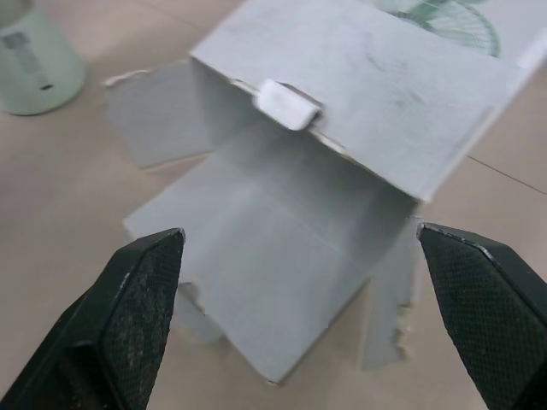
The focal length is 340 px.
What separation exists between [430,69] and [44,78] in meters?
0.286

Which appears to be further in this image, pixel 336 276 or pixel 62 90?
pixel 62 90

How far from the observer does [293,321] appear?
7.48 inches

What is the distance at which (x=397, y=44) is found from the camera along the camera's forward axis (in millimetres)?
171

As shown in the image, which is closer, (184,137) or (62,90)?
(184,137)

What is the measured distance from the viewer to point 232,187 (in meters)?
0.241

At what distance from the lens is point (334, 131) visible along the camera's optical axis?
0.153 meters

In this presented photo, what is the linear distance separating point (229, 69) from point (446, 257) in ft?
0.474

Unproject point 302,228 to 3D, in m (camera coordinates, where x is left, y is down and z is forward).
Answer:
(-0.019, 0.014, 0.222)

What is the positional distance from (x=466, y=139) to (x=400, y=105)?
3.2 cm

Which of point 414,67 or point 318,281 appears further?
point 318,281

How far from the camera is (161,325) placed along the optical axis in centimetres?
8.0

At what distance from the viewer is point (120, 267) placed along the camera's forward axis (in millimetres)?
70

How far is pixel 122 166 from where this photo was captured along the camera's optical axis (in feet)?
0.836

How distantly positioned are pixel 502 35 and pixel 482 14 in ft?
0.076

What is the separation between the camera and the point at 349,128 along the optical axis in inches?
6.01

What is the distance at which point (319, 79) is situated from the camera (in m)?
0.168

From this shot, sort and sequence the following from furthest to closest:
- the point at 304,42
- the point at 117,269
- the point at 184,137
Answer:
the point at 184,137
the point at 304,42
the point at 117,269

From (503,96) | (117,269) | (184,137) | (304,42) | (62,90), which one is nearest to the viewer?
(117,269)

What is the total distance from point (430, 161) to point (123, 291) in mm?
126

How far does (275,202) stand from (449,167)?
11.9 centimetres

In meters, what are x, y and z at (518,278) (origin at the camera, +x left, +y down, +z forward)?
(-0.047, 0.014, 0.065)

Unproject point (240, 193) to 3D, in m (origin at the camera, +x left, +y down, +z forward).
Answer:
(0.024, -0.010, 0.238)
